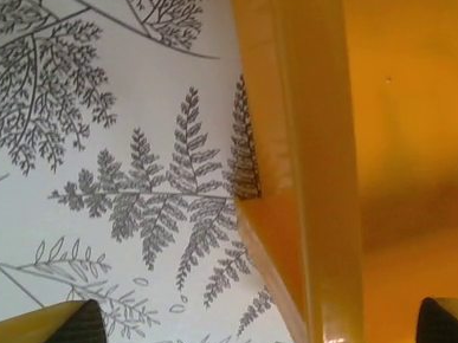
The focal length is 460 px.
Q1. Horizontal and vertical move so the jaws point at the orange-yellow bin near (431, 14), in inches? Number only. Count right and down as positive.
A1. [+2.3, -1.8]

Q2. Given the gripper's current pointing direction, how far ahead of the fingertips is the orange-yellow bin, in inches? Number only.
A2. 3.6

